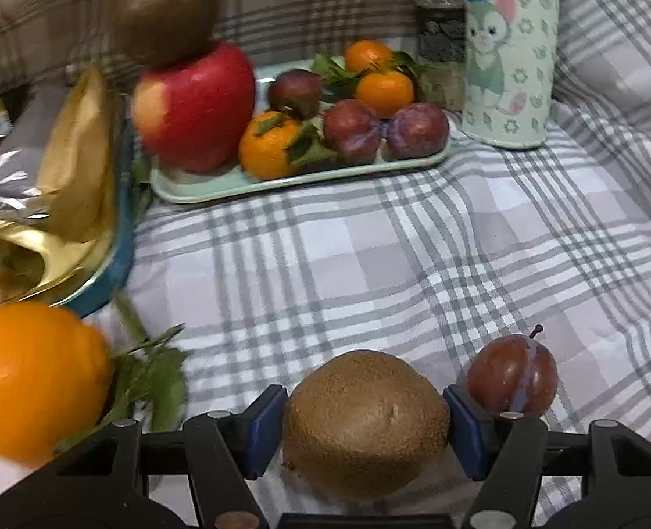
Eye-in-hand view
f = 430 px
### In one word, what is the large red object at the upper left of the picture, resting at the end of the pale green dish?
Apple

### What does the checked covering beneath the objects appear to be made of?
It appears to be made of woven fabric.

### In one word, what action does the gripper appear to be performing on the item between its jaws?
Grasping

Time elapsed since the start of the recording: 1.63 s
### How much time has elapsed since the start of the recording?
1.63 seconds

### Camera distance of the kiwi at (367, 424)?
115mm

### How far from the camera would you say the plum at (512, 375) is?
151mm

